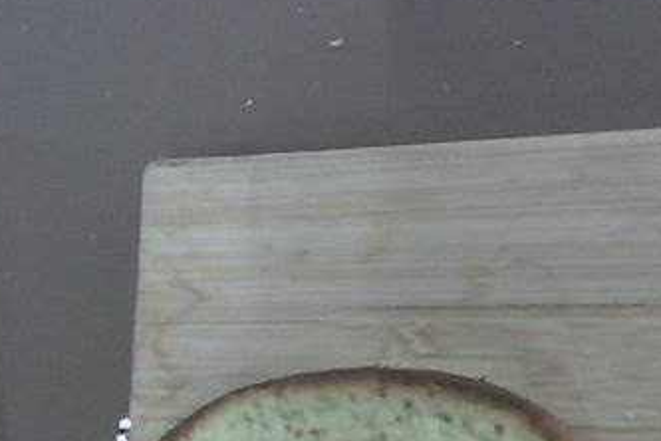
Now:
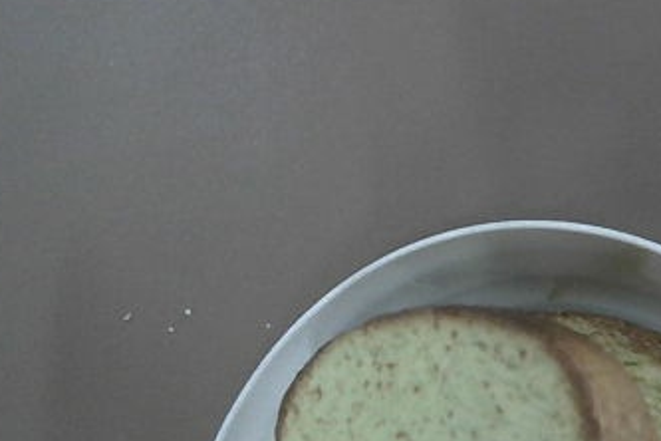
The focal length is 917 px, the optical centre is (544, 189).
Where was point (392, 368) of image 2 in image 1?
moved
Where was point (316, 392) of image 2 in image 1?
moved
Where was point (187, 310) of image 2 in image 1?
out of view
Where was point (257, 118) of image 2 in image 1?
out of view
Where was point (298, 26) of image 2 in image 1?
out of view
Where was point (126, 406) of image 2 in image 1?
out of view
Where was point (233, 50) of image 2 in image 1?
out of view
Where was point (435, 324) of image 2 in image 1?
moved
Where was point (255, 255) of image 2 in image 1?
out of view
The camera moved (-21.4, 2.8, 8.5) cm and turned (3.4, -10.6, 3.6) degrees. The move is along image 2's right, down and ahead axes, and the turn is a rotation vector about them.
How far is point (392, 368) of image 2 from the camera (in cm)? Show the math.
Match in image 1: it moved, so can't triangulate
Depth by eye ≈ 18.4 cm
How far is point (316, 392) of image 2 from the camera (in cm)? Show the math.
Match in image 1: it moved, so can't triangulate
Depth by eye ≈ 19.7 cm
